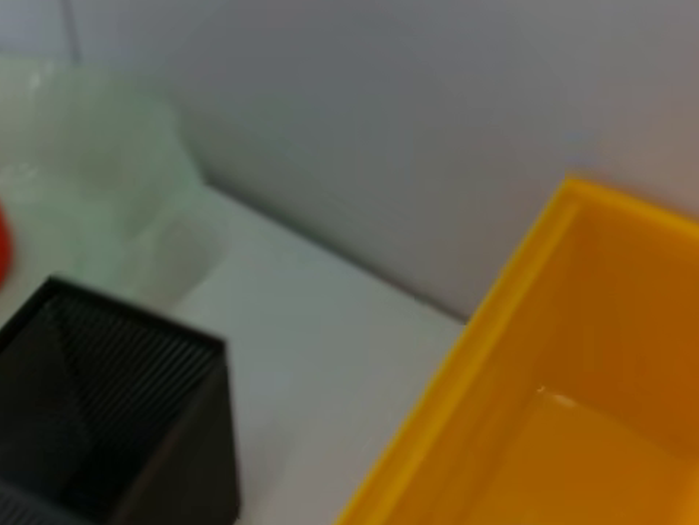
**Find out if the spot at pixel (505, 444) is farther than 200 millimeters from the camera
Reply YES or NO.**
YES

**What's the depth of the spot at pixel (539, 12) in this frame in millimetres? Answer in a sentence.**
It's 340 millimeters away.

**how about the spot at pixel (254, 349), is it farther than 200 millimeters from the camera
Reply YES or NO.**
YES

